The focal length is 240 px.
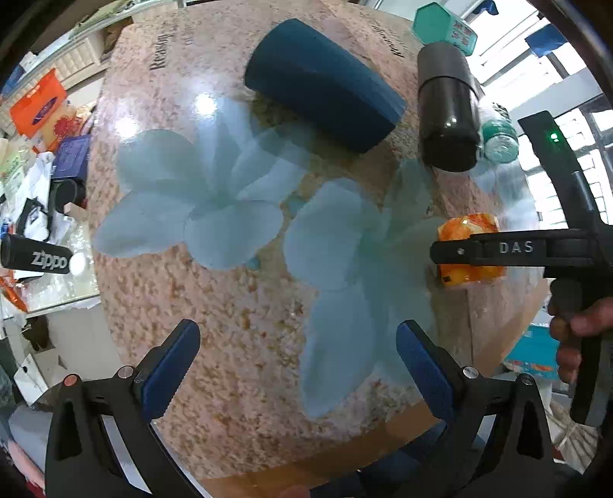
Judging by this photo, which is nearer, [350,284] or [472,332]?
[350,284]

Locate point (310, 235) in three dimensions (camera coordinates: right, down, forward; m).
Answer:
(0.007, -0.015, 0.176)

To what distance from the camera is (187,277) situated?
153mm

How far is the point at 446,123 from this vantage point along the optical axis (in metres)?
0.157

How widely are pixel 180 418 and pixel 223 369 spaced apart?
0.218ft

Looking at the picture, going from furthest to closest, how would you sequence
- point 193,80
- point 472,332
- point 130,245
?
point 472,332
point 193,80
point 130,245

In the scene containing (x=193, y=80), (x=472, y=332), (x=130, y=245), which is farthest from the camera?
(x=472, y=332)

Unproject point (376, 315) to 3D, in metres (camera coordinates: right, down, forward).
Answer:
(0.061, 0.050, 0.182)

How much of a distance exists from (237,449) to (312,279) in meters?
0.165

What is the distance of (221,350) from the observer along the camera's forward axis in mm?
154

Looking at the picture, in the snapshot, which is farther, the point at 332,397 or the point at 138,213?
the point at 332,397

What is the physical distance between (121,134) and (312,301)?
8.93 inches

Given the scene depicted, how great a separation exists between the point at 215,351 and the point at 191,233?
0.087 meters

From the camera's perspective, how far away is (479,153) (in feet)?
0.537

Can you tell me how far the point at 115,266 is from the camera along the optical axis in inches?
5.51

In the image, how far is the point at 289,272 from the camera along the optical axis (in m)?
0.170

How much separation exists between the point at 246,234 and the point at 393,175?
14.2cm

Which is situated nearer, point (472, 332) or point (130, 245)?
point (130, 245)

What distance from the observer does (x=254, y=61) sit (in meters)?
0.123

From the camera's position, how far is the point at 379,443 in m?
0.173

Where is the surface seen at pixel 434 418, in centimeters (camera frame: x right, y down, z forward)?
(15.3, 19.0, 19.0)

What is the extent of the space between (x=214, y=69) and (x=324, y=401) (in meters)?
0.327

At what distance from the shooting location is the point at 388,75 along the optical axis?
219 millimetres
